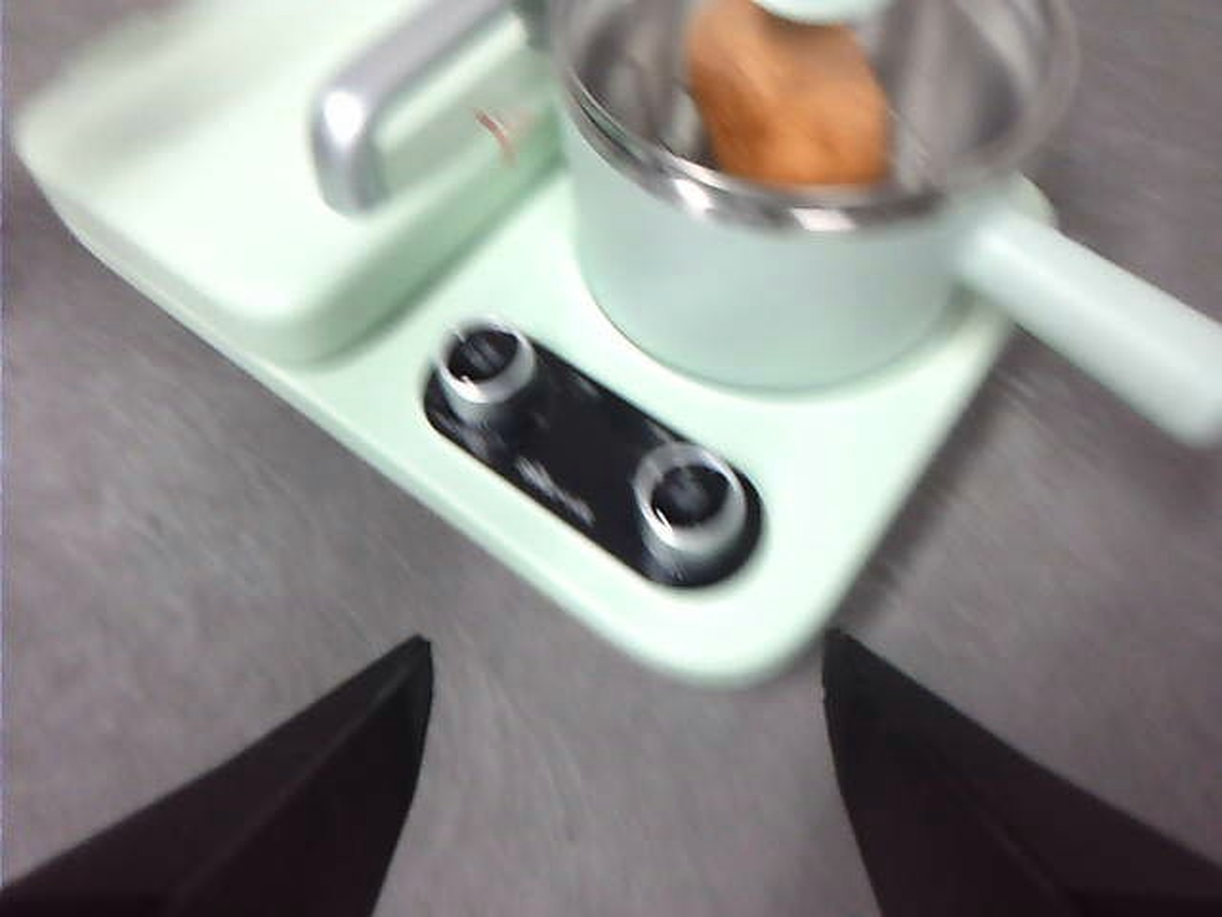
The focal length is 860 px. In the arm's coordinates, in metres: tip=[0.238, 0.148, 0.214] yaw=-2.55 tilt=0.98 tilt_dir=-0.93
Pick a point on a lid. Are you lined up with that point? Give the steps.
Lid: at (978, 75)
Going straight down, the gripper lands at: (663, 882)
Offset right in the picture ≈ 0.111 m
Offset up in the picture ≈ 0.221 m
Picture right, in the arm's axes = (cos(yaw), sin(yaw)) = (cos(-2.55), sin(-2.55)) = (-0.830, -0.558)
Picture up, in the arm's axes = (-sin(yaw), cos(yaw)) = (0.558, -0.830)
Move = offset right * picture right + offset up * picture up = 0.111 * (-0.830, -0.558) + 0.221 * (0.558, -0.830) = (0.031, -0.245) m
Target = tip + move = (0.238, 0.148) + (0.031, -0.245) = (0.269, -0.097) m
Length of the move = sqrt(0.031^2 + (-0.245)^2) = 0.247 m
Lined up (within 0.02 m)? 0.247 >= 0.02, so no
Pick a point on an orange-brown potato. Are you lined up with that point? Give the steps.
Orange-brown potato: at (791, 100)
Going straight down, the gripper lands at: (663, 882)
Offset right in the picture ≈ 0.047 m
Offset up in the picture ≈ 0.199 m
Picture right, in the arm's axes = (cos(yaw), sin(yaw)) = (cos(-2.55), sin(-2.55)) = (-0.830, -0.558)
Picture up, in the arm's axes = (-sin(yaw), cos(yaw)) = (0.558, -0.830)
Move = offset right * picture right + offset up * picture up = 0.047 * (-0.830, -0.558) + 0.199 * (0.558, -0.830) = (0.072, -0.191) m
Target = tip + move = (0.238, 0.148) + (0.072, -0.191) = (0.310, -0.043) m
Length of the move = sqrt(0.072^2 + (-0.191)^2) = 0.204 m
Lined up (within 0.02 m)? 0.204 >= 0.02, so no
